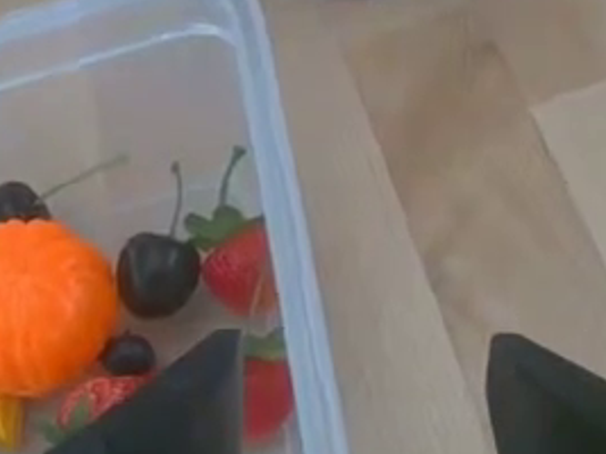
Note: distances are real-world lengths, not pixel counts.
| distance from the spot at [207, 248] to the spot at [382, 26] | 10 centimetres |
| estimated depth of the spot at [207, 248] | 22 centimetres |
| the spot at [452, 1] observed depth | 26 centimetres |
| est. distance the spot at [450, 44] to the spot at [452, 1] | 2 centimetres |
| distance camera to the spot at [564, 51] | 24 centimetres |
